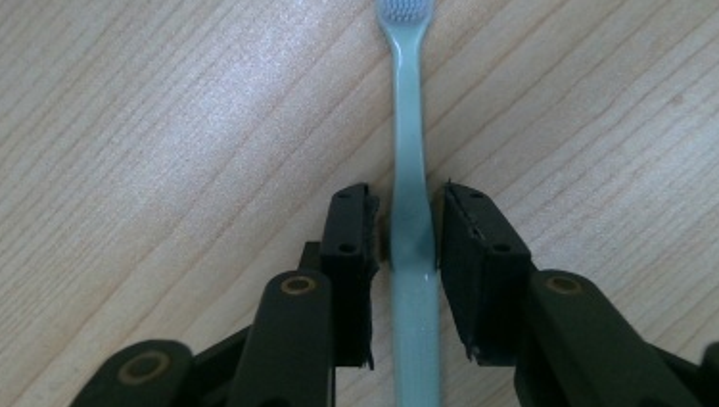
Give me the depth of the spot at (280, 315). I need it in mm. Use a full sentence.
From where the picture was taken, the spot at (280, 315) is about 63 mm away.
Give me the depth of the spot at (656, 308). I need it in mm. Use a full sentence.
From where the picture was taken, the spot at (656, 308) is about 115 mm away.
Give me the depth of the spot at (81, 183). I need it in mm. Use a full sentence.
From where the picture was taken, the spot at (81, 183) is about 107 mm away.
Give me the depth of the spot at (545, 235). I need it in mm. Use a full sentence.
From where the picture was taken, the spot at (545, 235) is about 109 mm away.
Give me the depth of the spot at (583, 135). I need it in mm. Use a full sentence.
From where the picture was taken, the spot at (583, 135) is about 101 mm away.
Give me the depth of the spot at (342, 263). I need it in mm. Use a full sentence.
From where the picture was taken, the spot at (342, 263) is about 72 mm away.
